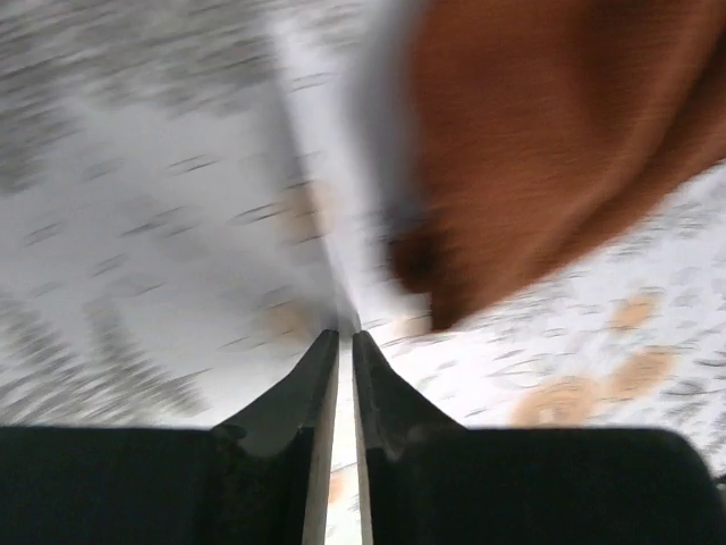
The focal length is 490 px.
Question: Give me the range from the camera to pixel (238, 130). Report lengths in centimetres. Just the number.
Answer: 11.3

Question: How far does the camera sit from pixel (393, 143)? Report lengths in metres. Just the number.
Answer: 0.126

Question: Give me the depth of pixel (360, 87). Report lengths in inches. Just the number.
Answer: 4.6

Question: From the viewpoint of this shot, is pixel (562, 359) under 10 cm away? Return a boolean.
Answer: False

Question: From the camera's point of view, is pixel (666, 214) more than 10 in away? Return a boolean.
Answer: False

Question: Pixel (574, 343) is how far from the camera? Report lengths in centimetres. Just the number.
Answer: 18.7

